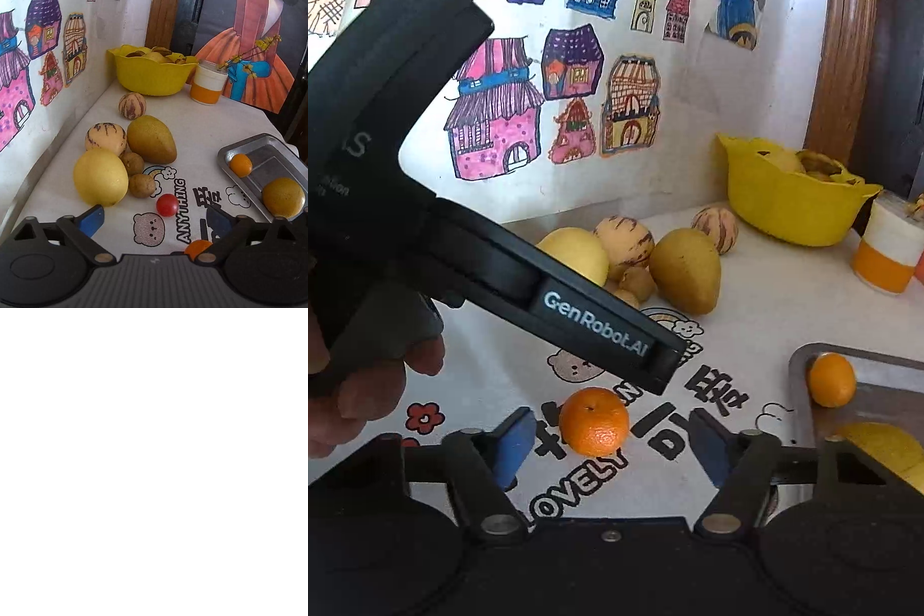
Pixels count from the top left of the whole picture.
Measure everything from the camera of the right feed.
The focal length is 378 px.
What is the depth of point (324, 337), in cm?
9.0
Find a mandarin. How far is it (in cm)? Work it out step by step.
Location: (593, 421)
Edges: (559, 422), (629, 422)
Apparent size = 629 − 559 = 70 px
Real size ≈ 3.3 cm
Distance from the camera = focal length × real size / apparent size = 378 × 3.3 / 70 = 17.8 cm
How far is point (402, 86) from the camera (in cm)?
6.6
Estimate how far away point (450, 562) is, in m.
0.04
